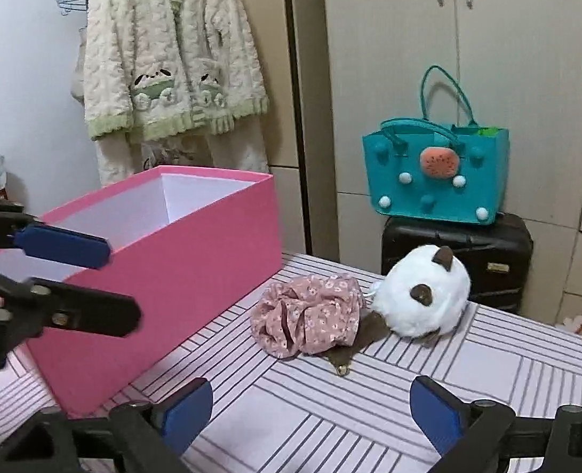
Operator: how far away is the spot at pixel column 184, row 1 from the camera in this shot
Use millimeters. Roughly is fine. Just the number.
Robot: 1000
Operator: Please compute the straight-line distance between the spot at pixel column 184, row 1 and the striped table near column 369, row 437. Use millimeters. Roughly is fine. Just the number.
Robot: 1191
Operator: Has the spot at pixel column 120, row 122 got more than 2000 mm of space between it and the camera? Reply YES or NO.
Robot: NO.
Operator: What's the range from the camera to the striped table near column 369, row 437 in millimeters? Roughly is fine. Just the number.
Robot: 235
